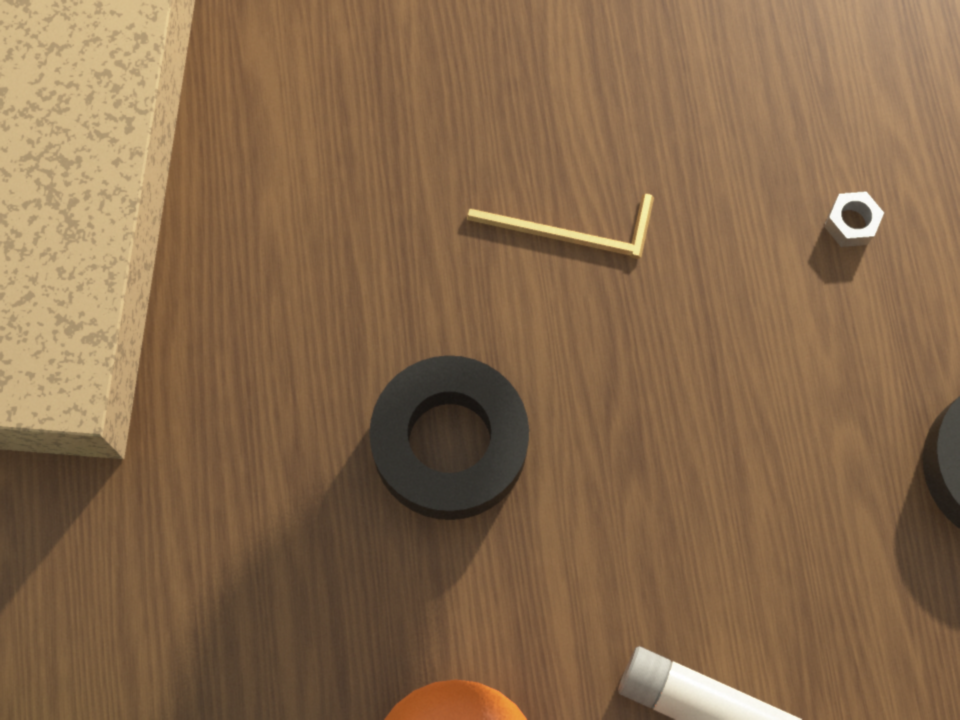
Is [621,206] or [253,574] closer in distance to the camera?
[253,574]

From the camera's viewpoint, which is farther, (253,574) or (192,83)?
(192,83)

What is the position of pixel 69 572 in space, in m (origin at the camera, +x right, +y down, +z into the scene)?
(-0.157, 0.081, 0.561)

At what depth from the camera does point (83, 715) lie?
0.545m

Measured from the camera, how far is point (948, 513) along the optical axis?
56.6 cm

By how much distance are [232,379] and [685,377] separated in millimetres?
180

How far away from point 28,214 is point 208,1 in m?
0.134

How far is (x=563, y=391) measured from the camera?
22.99 inches

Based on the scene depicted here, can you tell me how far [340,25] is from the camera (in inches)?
24.82

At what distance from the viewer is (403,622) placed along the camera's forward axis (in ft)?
1.826

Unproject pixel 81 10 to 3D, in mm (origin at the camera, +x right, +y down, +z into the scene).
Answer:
(-160, -140, 589)

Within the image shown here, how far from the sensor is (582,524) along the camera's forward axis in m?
0.568

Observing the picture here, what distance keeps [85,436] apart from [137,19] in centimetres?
17.1

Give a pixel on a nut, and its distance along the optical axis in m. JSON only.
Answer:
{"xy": [859, 206], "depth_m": 0.603}

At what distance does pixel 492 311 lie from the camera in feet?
1.947

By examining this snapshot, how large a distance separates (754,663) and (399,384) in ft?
0.560

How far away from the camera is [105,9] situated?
1.933ft
